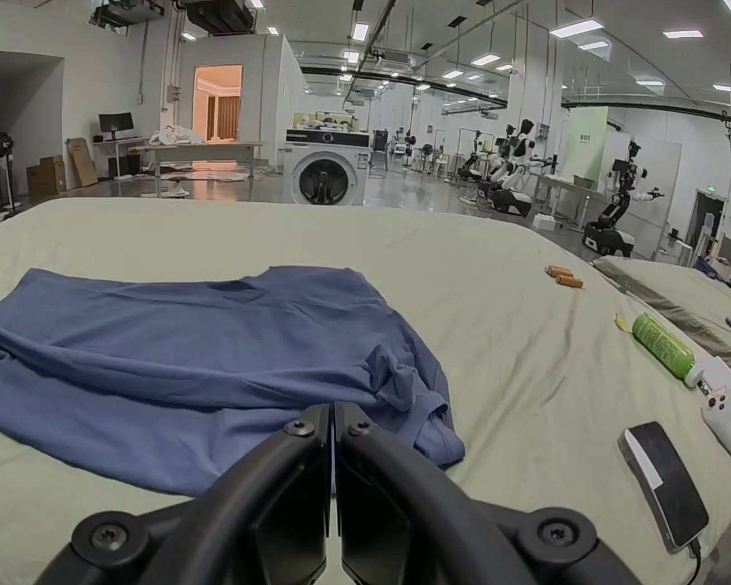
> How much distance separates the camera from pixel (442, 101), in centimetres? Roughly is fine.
692 cm
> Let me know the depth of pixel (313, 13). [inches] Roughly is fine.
245 in
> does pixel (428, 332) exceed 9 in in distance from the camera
yes
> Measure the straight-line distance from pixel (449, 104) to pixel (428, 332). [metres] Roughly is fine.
8.46 m
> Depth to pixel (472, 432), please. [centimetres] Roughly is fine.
28 cm
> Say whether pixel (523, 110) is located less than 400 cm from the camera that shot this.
no
